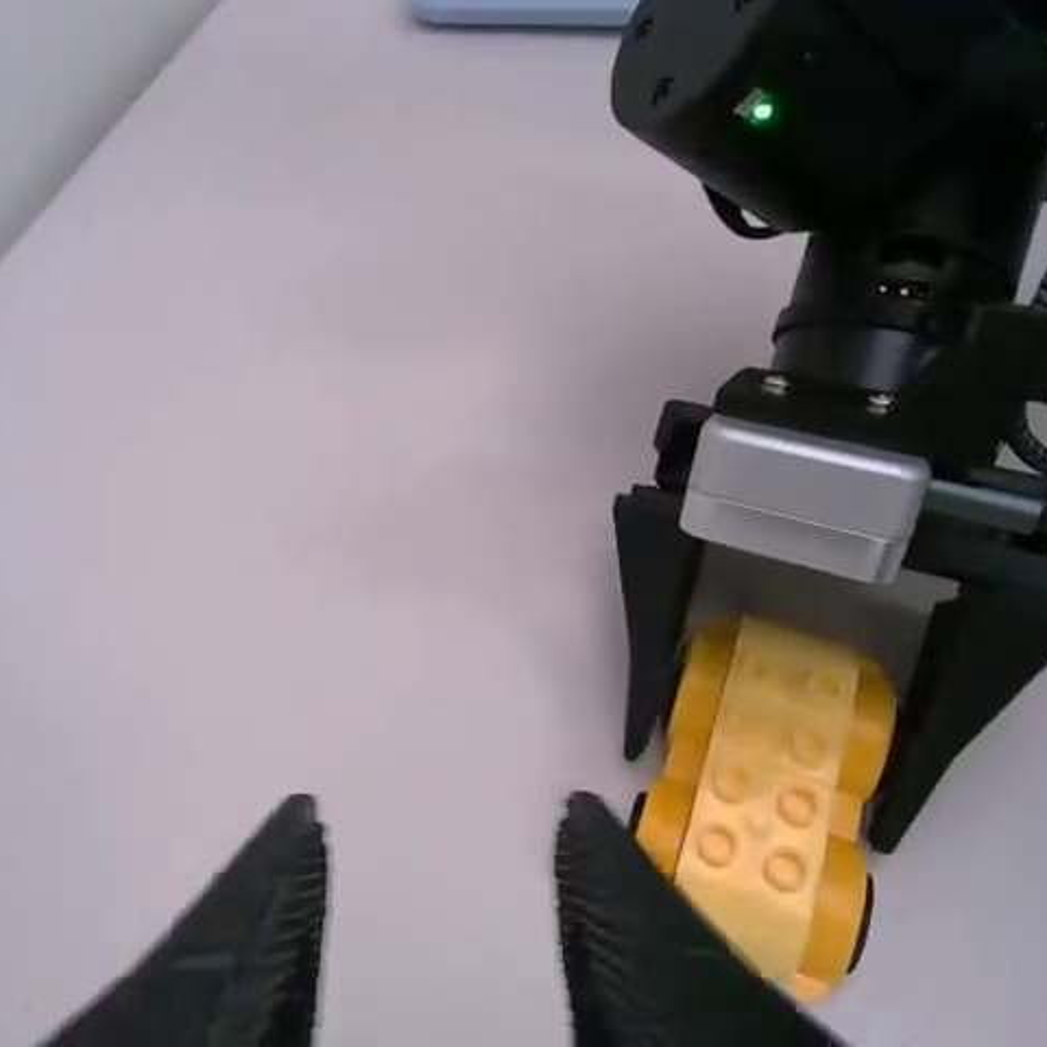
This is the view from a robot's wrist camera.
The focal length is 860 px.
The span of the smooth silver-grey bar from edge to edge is 3 centimeters.
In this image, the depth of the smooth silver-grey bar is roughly 17 centimeters.
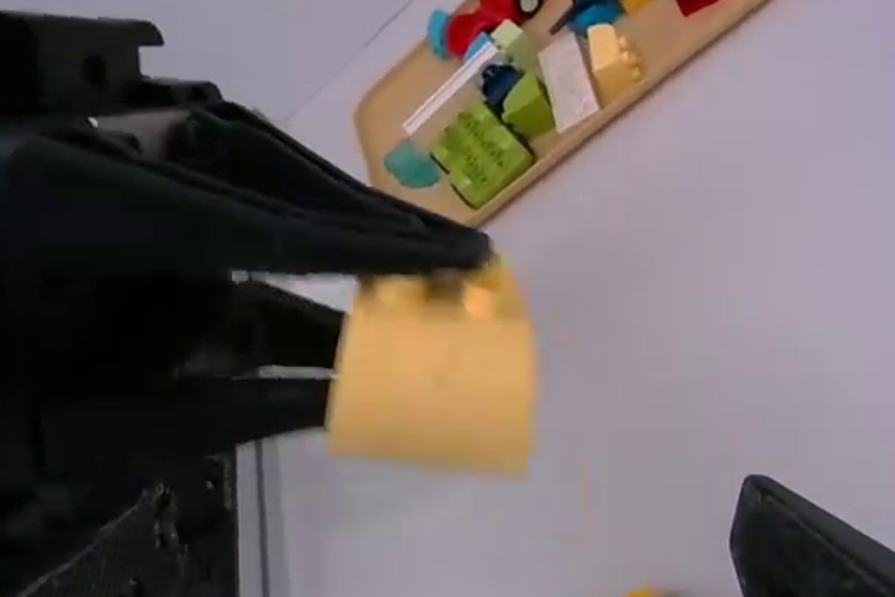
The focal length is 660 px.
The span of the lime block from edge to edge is 6 centimeters.
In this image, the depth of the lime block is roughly 49 centimeters.
